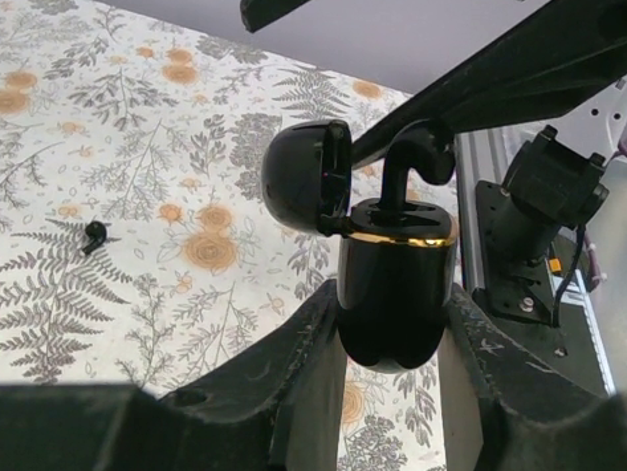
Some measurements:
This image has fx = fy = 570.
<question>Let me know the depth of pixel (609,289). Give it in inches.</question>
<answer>22.7 inches</answer>
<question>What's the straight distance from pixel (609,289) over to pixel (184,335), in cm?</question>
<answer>43.2 centimeters</answer>
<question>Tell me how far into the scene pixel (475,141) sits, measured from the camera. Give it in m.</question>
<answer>0.730 meters</answer>
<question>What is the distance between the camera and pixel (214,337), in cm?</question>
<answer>45.2 centimeters</answer>
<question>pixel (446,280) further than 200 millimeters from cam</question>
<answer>no</answer>
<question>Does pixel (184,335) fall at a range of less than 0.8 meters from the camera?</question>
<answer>yes</answer>
